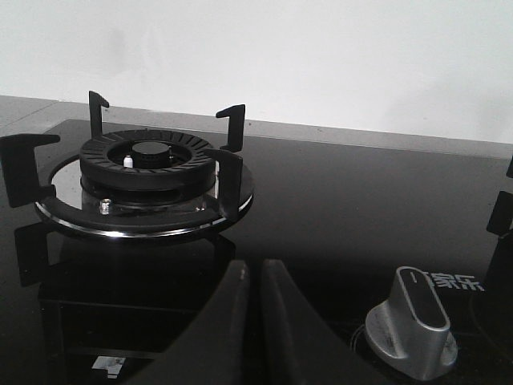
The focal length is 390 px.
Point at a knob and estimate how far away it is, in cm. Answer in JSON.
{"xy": [413, 322], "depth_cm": 17.2}
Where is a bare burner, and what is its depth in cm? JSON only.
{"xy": [145, 172], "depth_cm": 28.8}
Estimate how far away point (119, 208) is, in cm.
28.8
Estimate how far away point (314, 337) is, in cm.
7.0
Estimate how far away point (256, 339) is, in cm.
13.6
